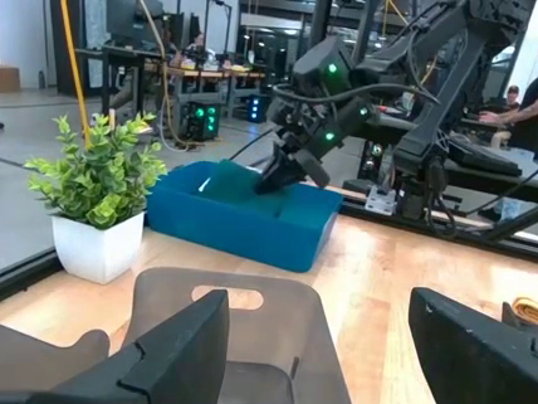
<question>How big is the gap between the gripper tips and the tray at <253, 227> (centimeters)? Return JSON.</question>
<answer>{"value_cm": 41}</answer>
